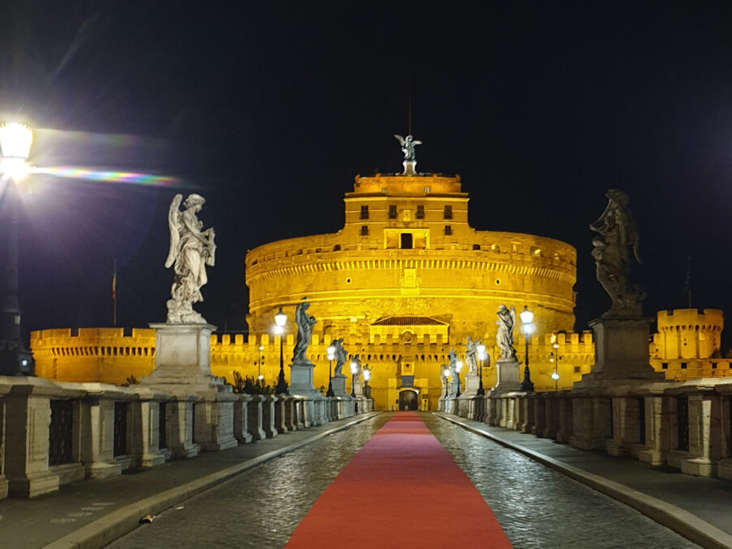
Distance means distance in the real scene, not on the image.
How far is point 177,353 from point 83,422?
17.6 ft

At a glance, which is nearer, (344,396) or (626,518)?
(626,518)

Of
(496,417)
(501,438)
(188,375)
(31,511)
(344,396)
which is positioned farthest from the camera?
(344,396)

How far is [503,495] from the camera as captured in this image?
31.5ft

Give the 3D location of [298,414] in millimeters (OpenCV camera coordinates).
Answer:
(-1857, 3844, 26624)

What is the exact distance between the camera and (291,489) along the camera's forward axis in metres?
10.3

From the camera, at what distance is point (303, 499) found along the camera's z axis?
30.8ft

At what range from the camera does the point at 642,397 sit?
12944mm

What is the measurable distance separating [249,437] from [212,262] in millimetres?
3621

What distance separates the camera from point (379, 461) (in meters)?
14.7

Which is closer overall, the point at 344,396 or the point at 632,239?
the point at 632,239

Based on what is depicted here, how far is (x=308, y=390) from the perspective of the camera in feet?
102

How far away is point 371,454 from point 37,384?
8.20 m

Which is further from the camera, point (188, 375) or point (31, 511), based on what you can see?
point (188, 375)

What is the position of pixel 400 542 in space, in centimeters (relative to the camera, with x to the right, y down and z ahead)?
(24, 188, 678)

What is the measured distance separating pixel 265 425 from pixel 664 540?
49.4 feet

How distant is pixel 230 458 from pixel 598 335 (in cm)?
609

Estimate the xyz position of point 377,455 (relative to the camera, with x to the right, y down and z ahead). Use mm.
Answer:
(192, 3038, 16174)

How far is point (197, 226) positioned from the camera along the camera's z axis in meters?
16.6

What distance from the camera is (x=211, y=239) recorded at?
16896 millimetres

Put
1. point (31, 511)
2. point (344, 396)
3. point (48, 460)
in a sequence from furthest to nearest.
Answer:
1. point (344, 396)
2. point (48, 460)
3. point (31, 511)

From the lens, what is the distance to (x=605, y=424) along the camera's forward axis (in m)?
14.8

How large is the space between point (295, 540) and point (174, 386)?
9004 mm
